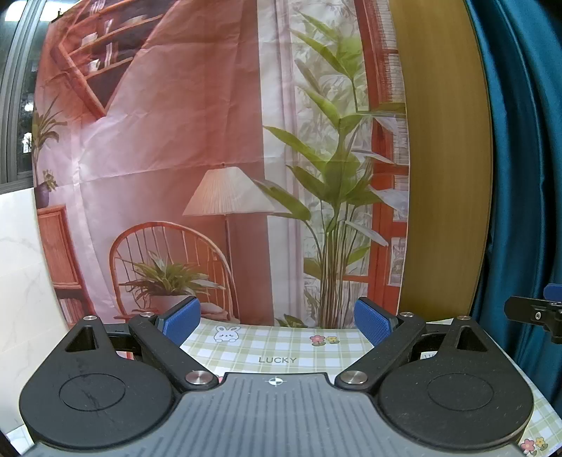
The camera's distance to the spot at pixel [437, 401] comes out to 1.7 inches.
The spot at pixel [187, 264] lies at roughly 33.1 inches from the camera.
The real-world distance between the spot at pixel [347, 195] and the spot at pixel [136, 182] is approximately 26.9 inches.
The camera is separated from the spot at pixel [260, 272] by 33.0 inches.
Comparing how far the spot at pixel [216, 432] and the spot at pixel [185, 228] are from the camera, the nearer is the spot at pixel [216, 432].
